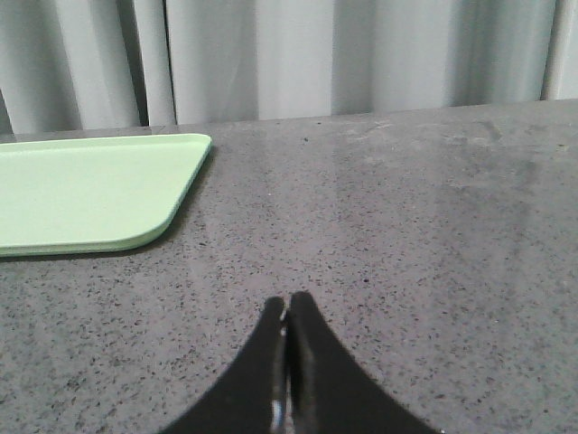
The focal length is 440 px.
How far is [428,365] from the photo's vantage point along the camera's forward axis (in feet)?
0.687

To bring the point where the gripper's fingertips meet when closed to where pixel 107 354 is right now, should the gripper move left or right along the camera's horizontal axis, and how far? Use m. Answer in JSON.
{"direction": "left", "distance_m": 0.095}

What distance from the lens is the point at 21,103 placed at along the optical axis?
652 mm

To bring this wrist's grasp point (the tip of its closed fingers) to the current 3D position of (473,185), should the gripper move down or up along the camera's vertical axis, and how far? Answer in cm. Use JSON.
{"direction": "up", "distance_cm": 5.0}

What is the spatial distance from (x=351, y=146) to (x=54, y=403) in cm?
38.7

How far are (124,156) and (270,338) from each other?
473 millimetres

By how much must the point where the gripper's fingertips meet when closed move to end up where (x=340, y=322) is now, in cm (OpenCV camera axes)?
(2.6, 3.0, 12.3)

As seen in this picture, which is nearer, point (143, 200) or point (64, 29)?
point (143, 200)

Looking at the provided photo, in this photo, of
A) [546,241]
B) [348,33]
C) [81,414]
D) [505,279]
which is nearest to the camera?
[81,414]

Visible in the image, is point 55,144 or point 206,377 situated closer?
point 206,377

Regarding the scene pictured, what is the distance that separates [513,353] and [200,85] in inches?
21.42

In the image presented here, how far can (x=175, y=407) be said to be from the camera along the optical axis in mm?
198

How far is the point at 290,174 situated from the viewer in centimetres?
44.1

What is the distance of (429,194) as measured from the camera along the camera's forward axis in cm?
37.8

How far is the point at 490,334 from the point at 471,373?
31 mm

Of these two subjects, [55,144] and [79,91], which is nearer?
[55,144]

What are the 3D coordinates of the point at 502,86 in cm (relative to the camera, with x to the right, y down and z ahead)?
(30.5, -16.9, 63.3)

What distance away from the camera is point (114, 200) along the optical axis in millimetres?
404

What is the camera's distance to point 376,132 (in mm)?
553

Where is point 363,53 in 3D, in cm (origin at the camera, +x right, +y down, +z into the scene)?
(10.7, -21.2, 62.2)

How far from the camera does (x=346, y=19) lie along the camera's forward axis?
1.962ft

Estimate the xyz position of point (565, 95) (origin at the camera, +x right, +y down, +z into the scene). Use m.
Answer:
(0.391, -0.155, 0.627)

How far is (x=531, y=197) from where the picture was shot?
1.181 ft

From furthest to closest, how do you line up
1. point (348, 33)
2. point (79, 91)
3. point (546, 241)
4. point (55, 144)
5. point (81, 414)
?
1. point (79, 91)
2. point (348, 33)
3. point (55, 144)
4. point (546, 241)
5. point (81, 414)

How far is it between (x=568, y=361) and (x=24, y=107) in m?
0.713

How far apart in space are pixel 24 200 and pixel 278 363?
0.409m

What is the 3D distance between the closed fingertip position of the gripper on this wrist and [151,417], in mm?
115
